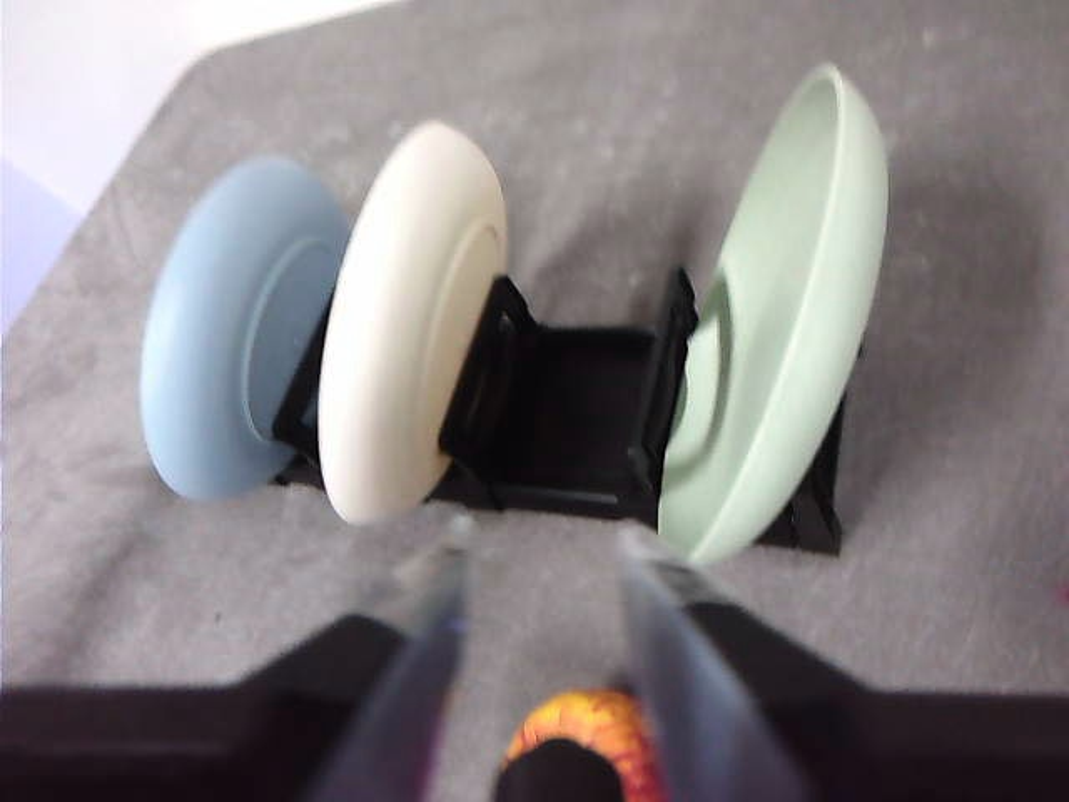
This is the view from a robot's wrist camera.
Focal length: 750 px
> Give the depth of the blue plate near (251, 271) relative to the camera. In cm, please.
About 37.3 cm.
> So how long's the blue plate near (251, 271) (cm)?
It's about 17.8 cm long.
